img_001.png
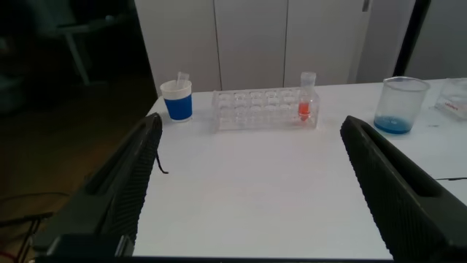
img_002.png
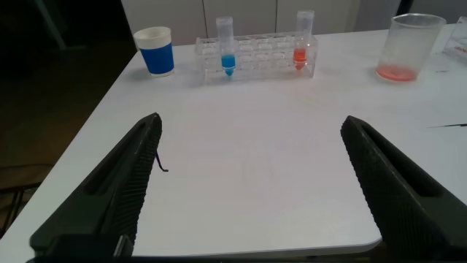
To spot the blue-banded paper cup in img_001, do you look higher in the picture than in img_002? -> no
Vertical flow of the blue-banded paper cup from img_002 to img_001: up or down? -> down
